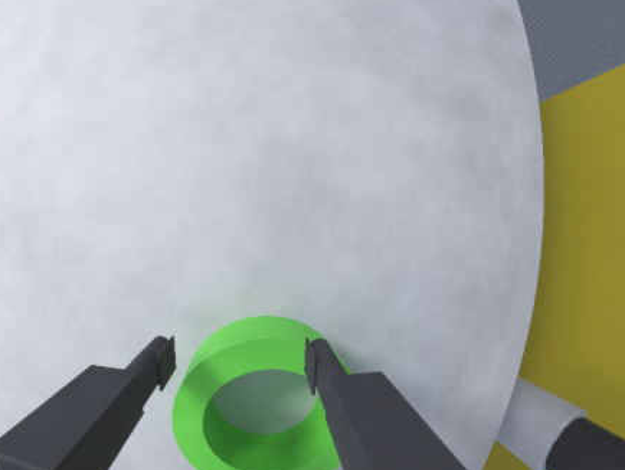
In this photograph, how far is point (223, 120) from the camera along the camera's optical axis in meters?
0.207

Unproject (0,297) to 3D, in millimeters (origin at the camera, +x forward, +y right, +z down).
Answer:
(173, -238, 53)

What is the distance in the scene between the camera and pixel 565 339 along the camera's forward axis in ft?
1.455

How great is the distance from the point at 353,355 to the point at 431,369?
0.227 ft

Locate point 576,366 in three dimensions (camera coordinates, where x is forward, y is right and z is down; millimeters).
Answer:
(403, 444, 213)

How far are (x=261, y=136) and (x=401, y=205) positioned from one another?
0.352 feet

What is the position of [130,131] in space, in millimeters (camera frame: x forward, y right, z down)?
(194, -122, -71)

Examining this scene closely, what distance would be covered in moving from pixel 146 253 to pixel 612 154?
2.094ft

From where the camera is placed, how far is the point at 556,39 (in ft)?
4.346

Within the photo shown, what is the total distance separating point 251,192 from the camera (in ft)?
0.691

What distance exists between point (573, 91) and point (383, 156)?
53.1 cm

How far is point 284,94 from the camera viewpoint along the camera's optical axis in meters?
0.214

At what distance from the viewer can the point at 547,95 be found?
4.198 feet

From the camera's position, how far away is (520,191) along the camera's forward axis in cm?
25.3

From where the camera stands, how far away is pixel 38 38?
0.174 meters

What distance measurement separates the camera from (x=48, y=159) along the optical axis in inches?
7.15

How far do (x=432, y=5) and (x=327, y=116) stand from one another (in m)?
0.162
